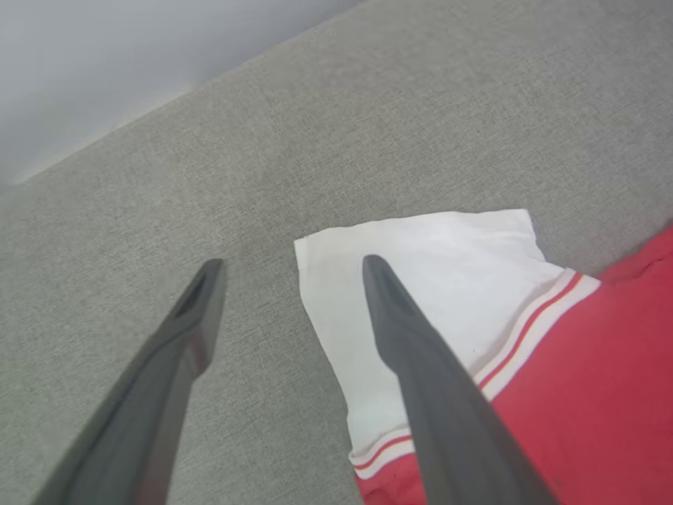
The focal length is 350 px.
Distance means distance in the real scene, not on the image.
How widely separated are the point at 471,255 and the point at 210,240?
159 mm

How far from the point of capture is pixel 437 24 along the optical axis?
248mm

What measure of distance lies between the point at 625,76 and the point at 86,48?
1.414 ft

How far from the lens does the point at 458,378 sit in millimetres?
68

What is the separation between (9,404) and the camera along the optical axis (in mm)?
189

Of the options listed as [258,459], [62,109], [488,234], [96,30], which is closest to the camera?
[258,459]

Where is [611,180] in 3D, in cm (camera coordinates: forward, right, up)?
(22.5, 17.8, 4.7)

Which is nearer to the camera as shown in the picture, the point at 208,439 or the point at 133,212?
the point at 208,439

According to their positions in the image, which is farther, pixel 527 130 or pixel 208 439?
pixel 527 130

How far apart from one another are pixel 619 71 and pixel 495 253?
17.1cm

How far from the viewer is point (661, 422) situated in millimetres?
206

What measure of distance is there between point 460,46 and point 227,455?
12.08 inches

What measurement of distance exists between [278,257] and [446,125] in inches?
5.52

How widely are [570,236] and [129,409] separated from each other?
245 mm

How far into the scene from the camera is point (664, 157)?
0.754 feet

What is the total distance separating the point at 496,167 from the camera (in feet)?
0.732

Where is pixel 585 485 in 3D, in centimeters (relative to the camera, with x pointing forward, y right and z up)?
(19.8, 14.1, -13.3)

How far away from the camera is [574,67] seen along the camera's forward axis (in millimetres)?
240

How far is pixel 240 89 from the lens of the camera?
0.768 feet

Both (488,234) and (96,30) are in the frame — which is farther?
(96,30)

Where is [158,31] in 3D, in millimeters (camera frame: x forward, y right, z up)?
(298, -166, 208)

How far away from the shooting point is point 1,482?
0.596ft

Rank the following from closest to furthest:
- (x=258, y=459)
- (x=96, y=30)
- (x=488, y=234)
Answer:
(x=258, y=459)
(x=488, y=234)
(x=96, y=30)
